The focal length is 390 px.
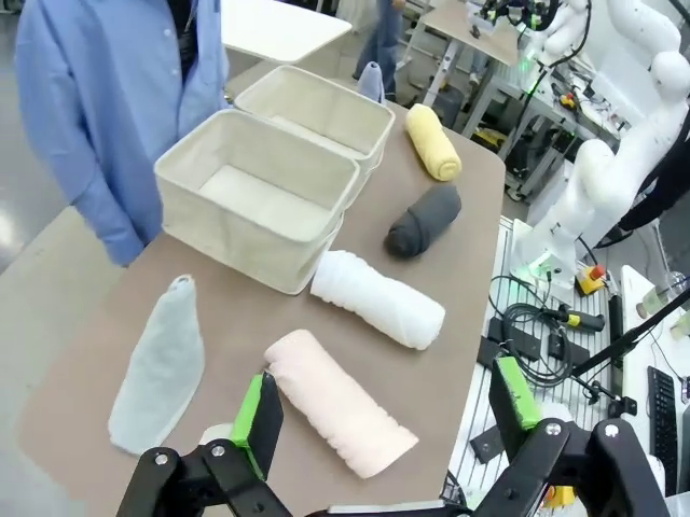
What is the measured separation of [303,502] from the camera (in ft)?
1.479

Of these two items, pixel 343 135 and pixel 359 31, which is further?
pixel 359 31

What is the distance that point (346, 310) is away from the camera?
2.097 ft

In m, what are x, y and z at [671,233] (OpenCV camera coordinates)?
(2.907, -0.270, 2.589)

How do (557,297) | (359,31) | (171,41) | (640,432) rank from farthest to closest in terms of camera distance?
(359,31)
(557,297)
(640,432)
(171,41)

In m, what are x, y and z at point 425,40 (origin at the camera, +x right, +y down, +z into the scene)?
(0.966, -2.645, 4.040)

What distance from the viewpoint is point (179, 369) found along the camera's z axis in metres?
0.420

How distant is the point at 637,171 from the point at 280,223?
2.596 feet

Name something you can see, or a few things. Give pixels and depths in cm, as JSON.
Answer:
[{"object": "white roll", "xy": [377, 301], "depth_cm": 58.1}, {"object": "mint-green cone", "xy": [160, 372], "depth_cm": 39.4}, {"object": "pink roll", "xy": [340, 411], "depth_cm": 46.8}]

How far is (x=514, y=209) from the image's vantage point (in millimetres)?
2559

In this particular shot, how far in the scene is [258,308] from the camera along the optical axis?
1.971 ft

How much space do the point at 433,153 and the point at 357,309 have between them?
0.464m

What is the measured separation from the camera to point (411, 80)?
3.498 m

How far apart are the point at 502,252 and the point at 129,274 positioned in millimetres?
928

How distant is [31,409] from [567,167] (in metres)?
2.593

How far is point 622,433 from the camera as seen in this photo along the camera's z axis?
0.254ft

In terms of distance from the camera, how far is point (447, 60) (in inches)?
82.28

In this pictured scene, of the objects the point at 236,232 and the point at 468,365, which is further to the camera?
the point at 468,365
